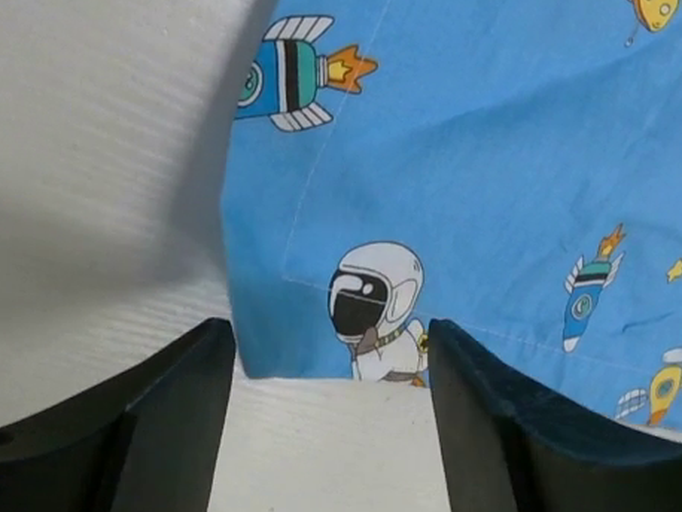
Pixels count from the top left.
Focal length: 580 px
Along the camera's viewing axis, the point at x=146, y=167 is 6 inches out.
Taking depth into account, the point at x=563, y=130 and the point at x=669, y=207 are 3 inches apart.
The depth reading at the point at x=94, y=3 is 5 inches.
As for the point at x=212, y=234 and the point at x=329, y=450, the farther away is the point at x=329, y=450.
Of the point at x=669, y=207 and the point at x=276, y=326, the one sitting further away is the point at x=669, y=207.
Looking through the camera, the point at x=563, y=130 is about 8 inches away.
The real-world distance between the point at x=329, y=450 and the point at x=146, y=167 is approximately 5 inches.
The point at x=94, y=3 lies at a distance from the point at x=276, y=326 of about 4 inches.
